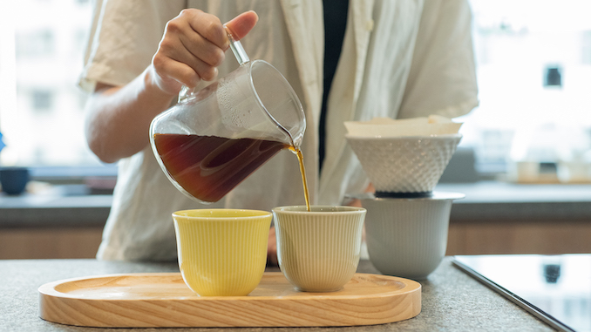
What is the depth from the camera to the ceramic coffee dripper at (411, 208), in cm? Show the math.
Edge pixels: (406, 118), (407, 278)
True size parallel to the image plane ≈ 25.1 cm
Size in the image = √((407 − 406)² + (278 − 118)²) = 160 px
Focal length ≈ 540 px
Distance = focal length × true size ÷ size in the image = 540 × 25.1 ÷ 160 = 84.7 cm
